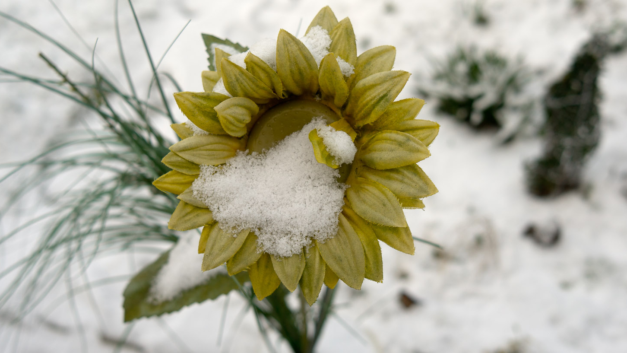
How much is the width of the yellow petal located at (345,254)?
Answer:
14mm
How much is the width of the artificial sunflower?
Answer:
101mm
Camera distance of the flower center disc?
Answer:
190mm
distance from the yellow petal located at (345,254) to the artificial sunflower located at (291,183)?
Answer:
34mm
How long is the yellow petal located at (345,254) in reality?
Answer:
36mm
